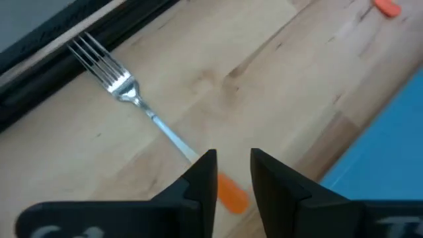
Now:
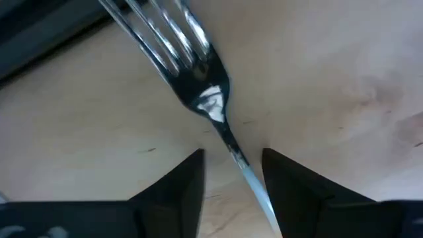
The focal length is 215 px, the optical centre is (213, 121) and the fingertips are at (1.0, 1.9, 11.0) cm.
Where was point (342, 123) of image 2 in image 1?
[193, 90]
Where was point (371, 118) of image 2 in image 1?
[206, 84]
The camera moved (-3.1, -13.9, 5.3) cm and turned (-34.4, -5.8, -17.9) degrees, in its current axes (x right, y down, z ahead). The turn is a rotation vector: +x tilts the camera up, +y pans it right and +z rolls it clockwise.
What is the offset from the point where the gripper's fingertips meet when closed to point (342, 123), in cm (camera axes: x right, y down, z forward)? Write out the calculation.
Same point in image 1: (193, 90)
Lens distortion: small
Without the rotation = (193, 90) rotated by (34.4, 5.8, 17.9) degrees = (252, -77)
Disparity in y = -77 - 123 = -200 px
Pixels from centre = -77 - 121 = -198 px
Depth = (focal length * move down - pixels from centre * move ahead) / disparity = (215 * (-13.9) - (-198) * 5.3) / (-200) = (-2988.5 - (-1049.4)) / (-200) = -1939.1 / (-200) = 9.7 cm
Right of the camera = (x - centre x) * depth / focal length = (342 - 213) * 9.7 / 215 = 5.8 cm
Down from the camera = (y - centre y) * depth / focal length = (123 - 121) * 9.7 / 215 = 0.1 cm
From the fingertips = (right, down, depth) - fingertips = (5.8, 0.1, 9.7) - (1.0, 1.9, 11.0) = (4.8, -1.8, -1.3) cm
Between the fingers? no
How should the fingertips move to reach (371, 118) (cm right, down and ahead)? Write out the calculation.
Same point in image 1: (206, 84)
Lens distortion: small
Without the rotation = (206, 84) rotated by (34.4, 5.8, 17.9) degrees = (272, -82)
Disparity in y = -82 - 118 = -200 px
Pixels from centre = -82 - 121 = -203 px
Depth = (focal length * move down - pixels from centre * move ahead) / disparity = (215 * (-13.9) - (-203) * 5.3) / (-200) = (-2988.5 - (-1075.9)) / (-200) = -1912.6 / (-200) = 9.6 cm
Right of the camera = (x - centre x) * depth / focal length = (371 - 213) * 9.6 / 215 = 7.1 cm
Down from the camera = (y - centre y) * depth / focal length = (118 - 121) * 9.6 / 215 = -0.1 cm
From the fingertips = (right, down, depth) - fingertips = (7.1, -0.1, 9.6) - (1.0, 1.9, 11.0) = (6.1, -2.0, -1.4) cm
Between the fingers? no
